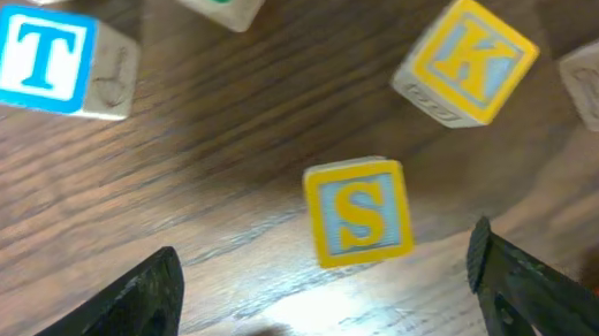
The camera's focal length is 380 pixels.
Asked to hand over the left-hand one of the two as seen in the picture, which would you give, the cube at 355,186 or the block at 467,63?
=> The cube.
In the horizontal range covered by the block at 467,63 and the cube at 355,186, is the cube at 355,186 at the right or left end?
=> Left.
